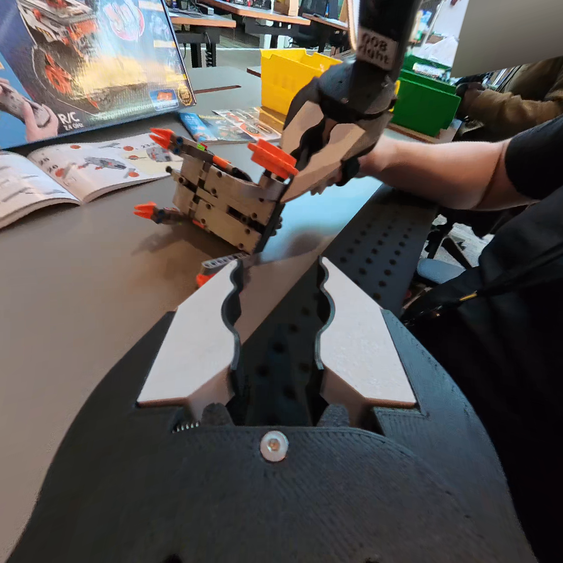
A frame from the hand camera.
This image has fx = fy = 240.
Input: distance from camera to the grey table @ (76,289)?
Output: Depth: 202 mm.
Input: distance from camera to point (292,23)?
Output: Depth: 2309 mm.
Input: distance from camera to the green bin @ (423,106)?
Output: Depth: 690 mm.
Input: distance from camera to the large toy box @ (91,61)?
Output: Depth: 318 mm.
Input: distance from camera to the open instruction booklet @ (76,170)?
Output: Depth: 288 mm.
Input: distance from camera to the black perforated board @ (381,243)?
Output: Depth: 291 mm.
